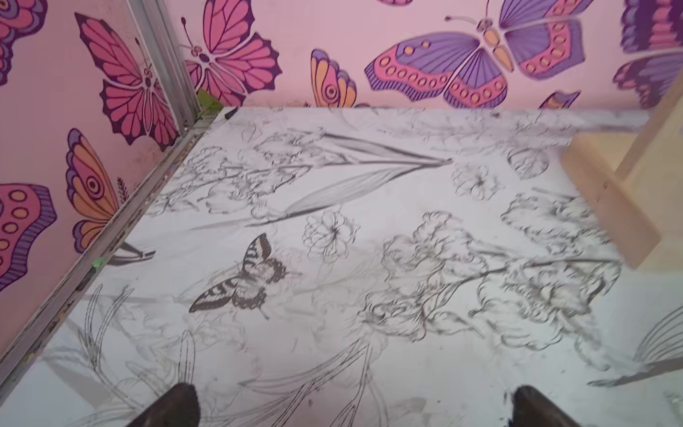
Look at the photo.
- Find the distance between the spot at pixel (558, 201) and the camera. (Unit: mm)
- 325 millimeters.
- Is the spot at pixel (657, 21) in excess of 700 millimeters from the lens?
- nope
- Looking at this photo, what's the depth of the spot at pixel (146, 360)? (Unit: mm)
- Looks like 236 millimeters.
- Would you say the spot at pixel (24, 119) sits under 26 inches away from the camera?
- yep
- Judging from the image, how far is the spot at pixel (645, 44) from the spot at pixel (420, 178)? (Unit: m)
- Around 0.380 meters.
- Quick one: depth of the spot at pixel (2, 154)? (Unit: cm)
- 29.6 centimeters from the camera.
